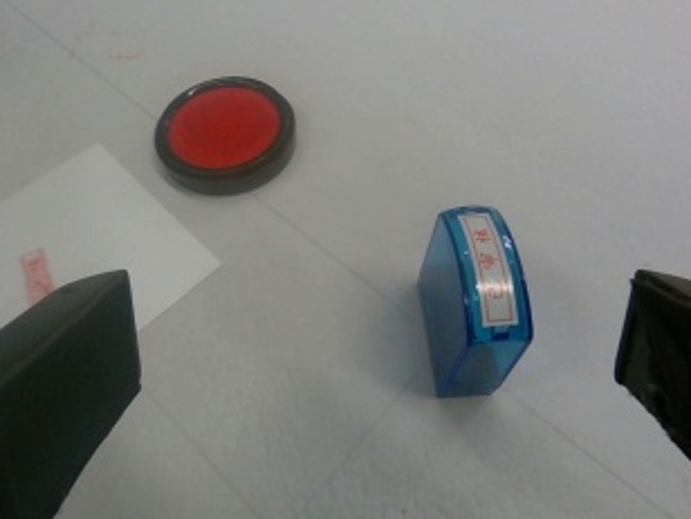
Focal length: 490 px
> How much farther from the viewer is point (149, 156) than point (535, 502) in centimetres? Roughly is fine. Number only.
8
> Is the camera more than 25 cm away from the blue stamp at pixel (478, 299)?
No.
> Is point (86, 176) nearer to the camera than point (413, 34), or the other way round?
point (86, 176)
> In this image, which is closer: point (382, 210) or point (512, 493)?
point (512, 493)
